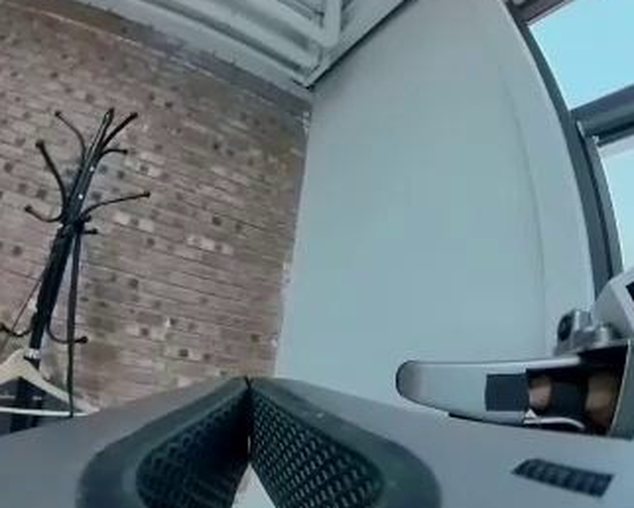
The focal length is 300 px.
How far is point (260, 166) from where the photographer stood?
4.729ft

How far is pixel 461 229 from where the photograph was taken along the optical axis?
0.913 metres

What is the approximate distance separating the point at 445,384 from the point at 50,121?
1.417m

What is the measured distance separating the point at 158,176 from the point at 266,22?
93.1 cm

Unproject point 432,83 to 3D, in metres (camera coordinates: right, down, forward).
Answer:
(0.497, -0.680, 1.117)

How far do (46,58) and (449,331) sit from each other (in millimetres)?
1868

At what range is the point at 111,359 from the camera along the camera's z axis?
891mm

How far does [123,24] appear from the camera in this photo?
3.382 ft

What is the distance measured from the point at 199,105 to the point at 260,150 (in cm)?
38.6

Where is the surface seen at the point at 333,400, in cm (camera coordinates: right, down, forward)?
(0.7, 5.0, 9.7)

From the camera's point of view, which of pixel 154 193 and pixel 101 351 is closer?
pixel 101 351

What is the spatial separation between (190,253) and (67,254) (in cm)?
54.9

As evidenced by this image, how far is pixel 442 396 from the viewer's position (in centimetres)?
16.5

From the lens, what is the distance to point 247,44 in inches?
50.79

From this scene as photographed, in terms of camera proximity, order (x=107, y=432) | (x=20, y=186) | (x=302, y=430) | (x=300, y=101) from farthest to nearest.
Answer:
(x=300, y=101) → (x=20, y=186) → (x=302, y=430) → (x=107, y=432)

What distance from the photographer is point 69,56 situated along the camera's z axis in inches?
33.76

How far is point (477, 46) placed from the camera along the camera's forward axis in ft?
3.196

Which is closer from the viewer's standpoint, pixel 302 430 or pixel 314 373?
pixel 302 430

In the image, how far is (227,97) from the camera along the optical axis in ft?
4.496

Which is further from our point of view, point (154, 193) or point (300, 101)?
point (300, 101)

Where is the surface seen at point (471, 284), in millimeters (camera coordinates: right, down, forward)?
(447, 89, 849)

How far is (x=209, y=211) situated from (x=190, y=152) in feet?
0.955

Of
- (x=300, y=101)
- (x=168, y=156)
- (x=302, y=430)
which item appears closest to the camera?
(x=302, y=430)
